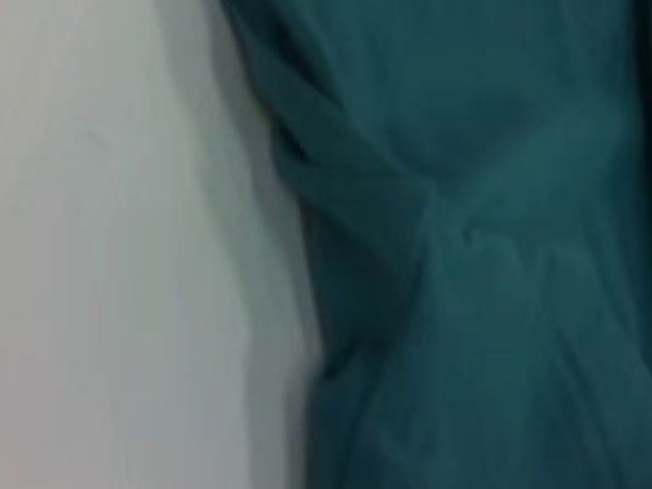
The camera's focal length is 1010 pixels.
The camera sees pixel column 289, row 453 at a depth of 20 cm.
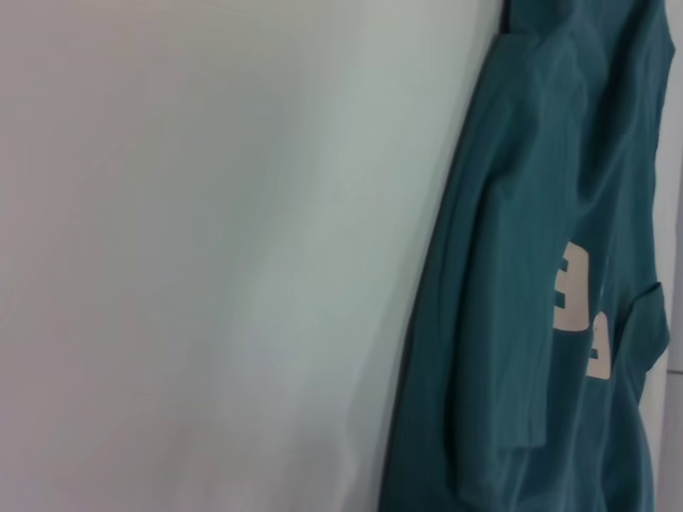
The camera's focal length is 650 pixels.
The camera sees pixel column 50, row 99 at a depth of 10 cm.
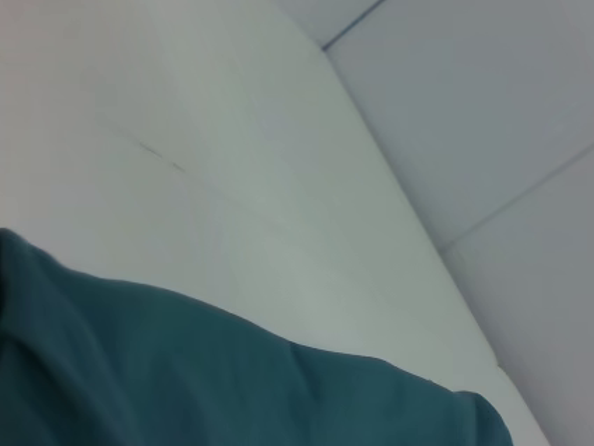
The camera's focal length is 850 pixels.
The camera sees pixel column 587, row 95 at a depth of 106 cm.
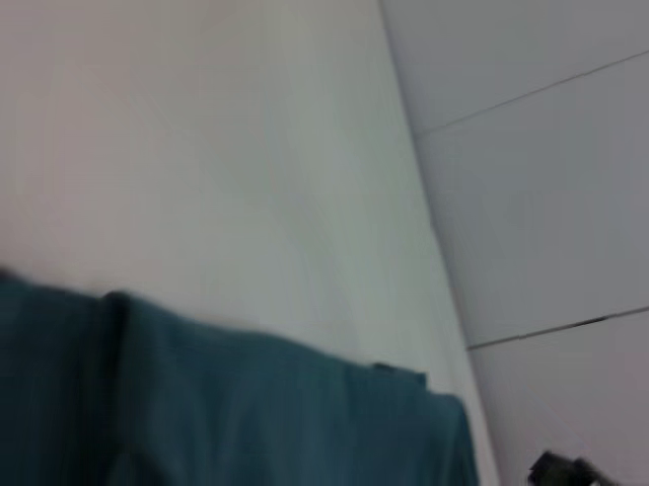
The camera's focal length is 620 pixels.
The camera sees pixel column 552, row 152 at a depth of 98 cm.
